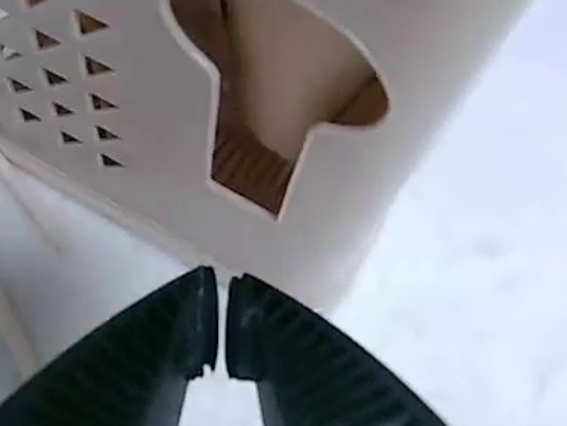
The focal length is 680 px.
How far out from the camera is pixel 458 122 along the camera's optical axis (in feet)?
0.91

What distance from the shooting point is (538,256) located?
0.25 meters

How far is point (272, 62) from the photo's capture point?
146 millimetres

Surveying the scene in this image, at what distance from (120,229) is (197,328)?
0.12 m

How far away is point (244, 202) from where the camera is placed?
18.6cm

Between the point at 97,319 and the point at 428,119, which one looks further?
the point at 97,319

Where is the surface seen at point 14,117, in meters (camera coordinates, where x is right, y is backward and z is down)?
(-0.087, -0.220, -0.031)

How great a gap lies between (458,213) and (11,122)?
16.2 cm

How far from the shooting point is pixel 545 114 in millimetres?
286

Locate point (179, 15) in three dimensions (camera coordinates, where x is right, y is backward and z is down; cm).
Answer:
(-2.2, -14.2, -4.1)

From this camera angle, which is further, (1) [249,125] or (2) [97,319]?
(2) [97,319]

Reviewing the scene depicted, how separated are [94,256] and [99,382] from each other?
0.440 feet

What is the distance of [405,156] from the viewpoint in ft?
0.48

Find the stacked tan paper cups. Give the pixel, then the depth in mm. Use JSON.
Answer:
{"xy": [278, 93], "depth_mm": 153}

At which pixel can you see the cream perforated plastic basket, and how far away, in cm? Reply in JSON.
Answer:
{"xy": [135, 61], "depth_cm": 15.7}

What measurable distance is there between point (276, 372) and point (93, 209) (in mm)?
147

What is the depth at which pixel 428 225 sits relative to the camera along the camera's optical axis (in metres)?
0.25

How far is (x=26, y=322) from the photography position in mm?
217

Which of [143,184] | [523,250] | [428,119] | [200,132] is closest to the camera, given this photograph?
[428,119]
